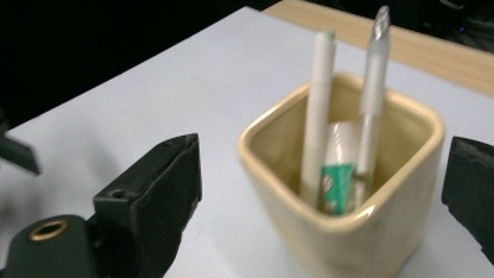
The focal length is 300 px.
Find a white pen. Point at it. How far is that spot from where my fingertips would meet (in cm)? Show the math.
Where the fingertips would meet: pixel (315, 144), depth ≈ 11.2 cm
White pen: pixel (378, 46), depth ≈ 15.4 cm
Ahead = object depth − fingertip depth = 15.4 − 11.2 = 4.2 cm
Right of the fingertips ≈ 3.6 cm
Down from the fingertips ≈ -4.7 cm
Straight-line distance = √(ahead² + right² + down²) = √(4.2² + 3.6² + (-4.7)²) = 7.3 cm
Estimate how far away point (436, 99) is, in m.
0.29
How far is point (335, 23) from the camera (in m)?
0.49
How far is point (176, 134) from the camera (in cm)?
34.6
